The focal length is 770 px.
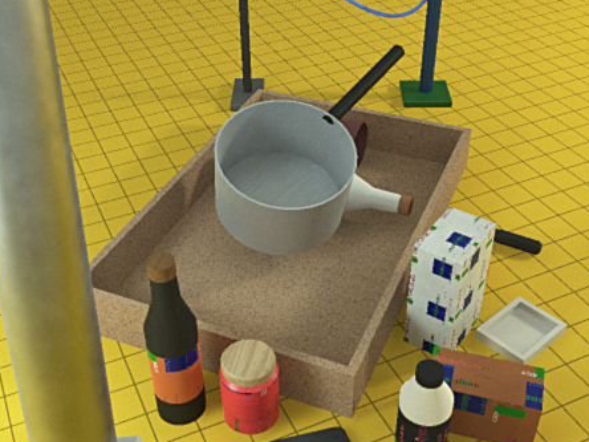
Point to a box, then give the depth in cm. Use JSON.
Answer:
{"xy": [492, 397], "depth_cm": 85.8}

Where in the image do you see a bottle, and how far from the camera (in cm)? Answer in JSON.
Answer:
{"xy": [173, 347], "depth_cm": 84.1}

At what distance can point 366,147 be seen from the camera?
141.4 centimetres

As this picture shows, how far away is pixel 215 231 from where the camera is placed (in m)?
1.22

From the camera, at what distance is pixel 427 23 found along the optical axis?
147.1cm

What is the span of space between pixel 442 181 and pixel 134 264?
1.591 feet

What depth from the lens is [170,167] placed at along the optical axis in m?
1.37

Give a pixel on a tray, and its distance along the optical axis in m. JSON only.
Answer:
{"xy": [520, 331], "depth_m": 1.039}

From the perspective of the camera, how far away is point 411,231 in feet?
3.98

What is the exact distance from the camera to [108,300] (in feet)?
3.24

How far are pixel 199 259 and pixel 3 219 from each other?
65.4cm

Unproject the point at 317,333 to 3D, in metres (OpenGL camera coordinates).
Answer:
(0.031, -0.151, -1.037)

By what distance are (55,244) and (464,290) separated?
56.7 cm

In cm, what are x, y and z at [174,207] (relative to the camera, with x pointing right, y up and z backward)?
(-19.0, 2.1, -121.6)

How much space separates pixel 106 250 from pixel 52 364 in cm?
51.6

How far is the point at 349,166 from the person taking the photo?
3.678 ft

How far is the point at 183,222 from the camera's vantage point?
1238 millimetres
